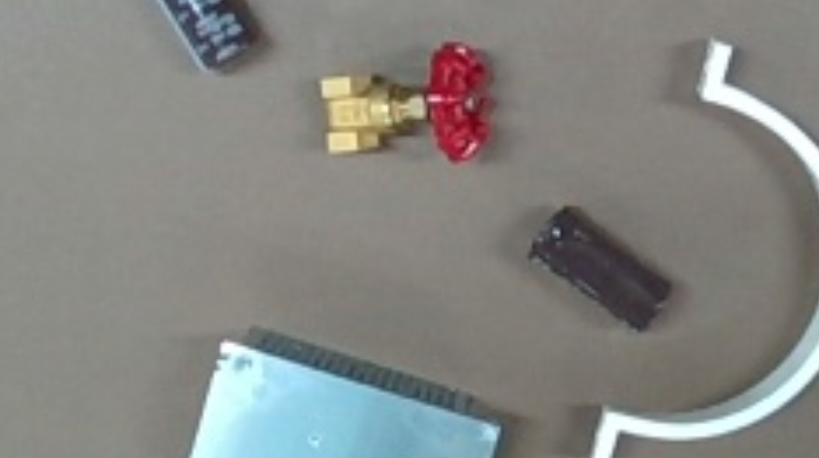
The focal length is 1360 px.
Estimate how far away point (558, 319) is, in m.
0.63
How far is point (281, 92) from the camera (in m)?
0.62
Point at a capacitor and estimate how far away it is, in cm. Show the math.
Position in the image: (600, 267)
Opposite edges: (540, 224), (663, 310)
Apparent size = √((663 - 540)² + (310 - 224)²) = 150 px
Real size ≈ 6.7 cm
Distance from the camera = focal length · real size / apparent size = 1360 · 6.7 / 150 = 60.7 cm
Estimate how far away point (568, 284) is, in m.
0.63
